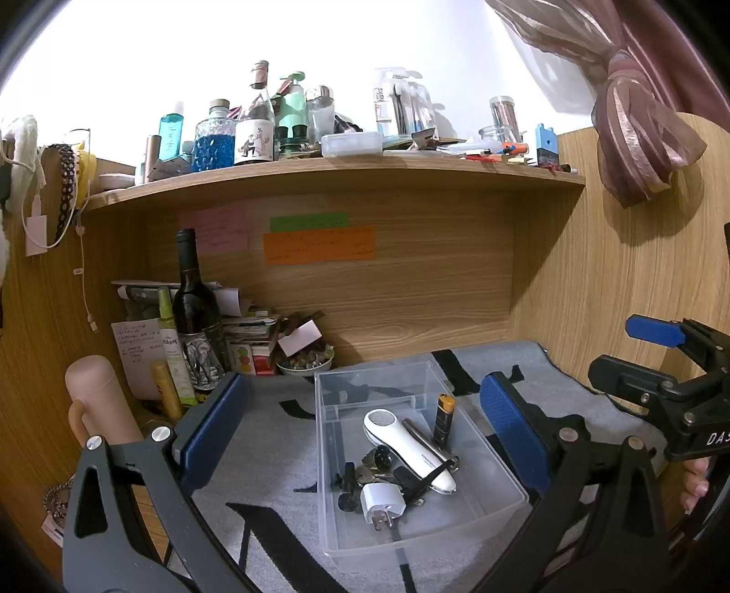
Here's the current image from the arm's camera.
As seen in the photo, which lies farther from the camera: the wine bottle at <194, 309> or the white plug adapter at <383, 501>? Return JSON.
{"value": "wine bottle"}
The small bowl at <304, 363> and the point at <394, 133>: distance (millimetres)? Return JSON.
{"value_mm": 426}
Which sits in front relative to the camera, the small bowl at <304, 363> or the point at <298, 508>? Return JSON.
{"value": "point at <298, 508>"}
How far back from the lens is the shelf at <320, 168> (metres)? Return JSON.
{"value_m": 0.273}
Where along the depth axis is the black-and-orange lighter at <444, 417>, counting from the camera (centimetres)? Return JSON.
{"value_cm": 28.5}
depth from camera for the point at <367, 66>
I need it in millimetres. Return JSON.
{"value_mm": 438}
